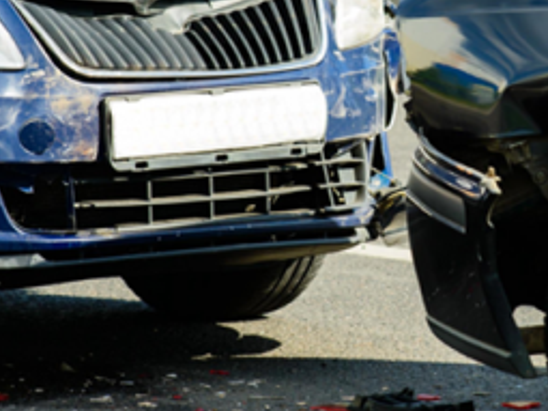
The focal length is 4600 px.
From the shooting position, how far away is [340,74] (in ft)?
36.7

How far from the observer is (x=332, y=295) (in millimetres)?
13313

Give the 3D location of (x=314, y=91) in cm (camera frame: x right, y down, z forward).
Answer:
(10, -27, 1096)

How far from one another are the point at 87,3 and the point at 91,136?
1.03ft

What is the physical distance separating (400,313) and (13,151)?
290 centimetres

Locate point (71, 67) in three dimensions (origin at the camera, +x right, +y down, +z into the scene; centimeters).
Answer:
(-45, -31, 1025)

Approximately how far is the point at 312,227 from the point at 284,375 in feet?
1.72

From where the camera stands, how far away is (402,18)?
10257mm

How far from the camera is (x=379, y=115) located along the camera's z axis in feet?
37.7

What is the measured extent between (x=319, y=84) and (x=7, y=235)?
43.6 inches

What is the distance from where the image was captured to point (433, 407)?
34.7 feet

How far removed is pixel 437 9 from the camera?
32.9 ft

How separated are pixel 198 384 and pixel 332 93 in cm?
78

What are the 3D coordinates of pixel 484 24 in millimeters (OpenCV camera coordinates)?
(448, -384, 9779)

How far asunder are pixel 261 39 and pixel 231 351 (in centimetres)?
134

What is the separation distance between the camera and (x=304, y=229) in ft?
36.1

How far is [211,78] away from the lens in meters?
10.6

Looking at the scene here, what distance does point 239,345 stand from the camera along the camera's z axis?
39.7ft
